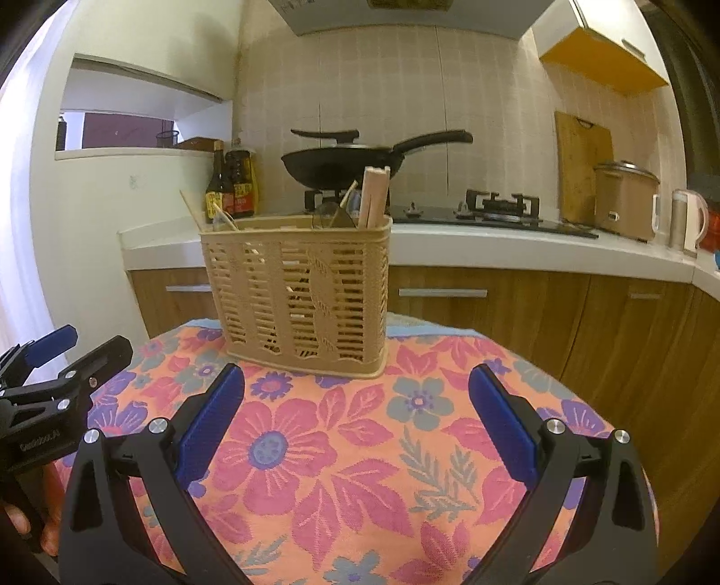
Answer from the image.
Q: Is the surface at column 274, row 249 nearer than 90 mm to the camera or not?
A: No
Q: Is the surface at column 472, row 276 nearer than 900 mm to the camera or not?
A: Yes
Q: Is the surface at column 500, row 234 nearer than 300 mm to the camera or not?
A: No
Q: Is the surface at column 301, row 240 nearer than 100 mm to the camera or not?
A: No
